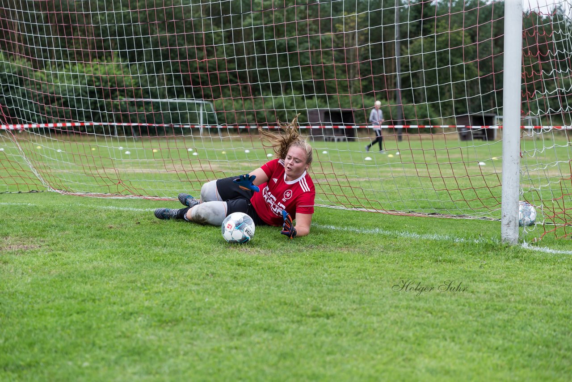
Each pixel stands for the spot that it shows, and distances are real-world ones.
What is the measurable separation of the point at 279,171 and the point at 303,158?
2.04ft

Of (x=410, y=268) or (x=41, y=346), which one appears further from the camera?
(x=410, y=268)

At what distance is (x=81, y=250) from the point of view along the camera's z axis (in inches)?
323

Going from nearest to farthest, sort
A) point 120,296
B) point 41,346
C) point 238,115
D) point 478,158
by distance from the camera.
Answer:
point 41,346, point 120,296, point 478,158, point 238,115

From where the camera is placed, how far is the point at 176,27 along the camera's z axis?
51062mm

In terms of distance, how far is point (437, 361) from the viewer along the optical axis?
4.68 metres

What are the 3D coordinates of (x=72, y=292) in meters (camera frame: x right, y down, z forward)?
(-1.24, 0.59, 6.24)

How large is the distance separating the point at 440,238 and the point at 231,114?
38.9m

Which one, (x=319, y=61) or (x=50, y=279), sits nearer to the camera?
(x=50, y=279)

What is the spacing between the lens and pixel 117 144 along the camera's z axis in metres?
34.3

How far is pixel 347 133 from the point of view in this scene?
160 feet

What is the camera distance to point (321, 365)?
181 inches

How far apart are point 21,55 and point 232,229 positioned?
9.56 meters

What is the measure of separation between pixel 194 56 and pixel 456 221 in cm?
3666

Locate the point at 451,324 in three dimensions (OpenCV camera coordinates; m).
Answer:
(0.85, 0.69, 5.52)

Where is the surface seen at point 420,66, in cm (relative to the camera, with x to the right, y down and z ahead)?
(943, -871, 7500)

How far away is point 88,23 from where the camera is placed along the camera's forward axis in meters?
41.9

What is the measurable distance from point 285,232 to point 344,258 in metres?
0.94

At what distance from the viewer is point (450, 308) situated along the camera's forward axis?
5.95 m

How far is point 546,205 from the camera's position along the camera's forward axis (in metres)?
13.1

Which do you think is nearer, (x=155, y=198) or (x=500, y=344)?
(x=500, y=344)

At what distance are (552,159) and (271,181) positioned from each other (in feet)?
56.8

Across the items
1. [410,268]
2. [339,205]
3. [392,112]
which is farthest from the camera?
[392,112]
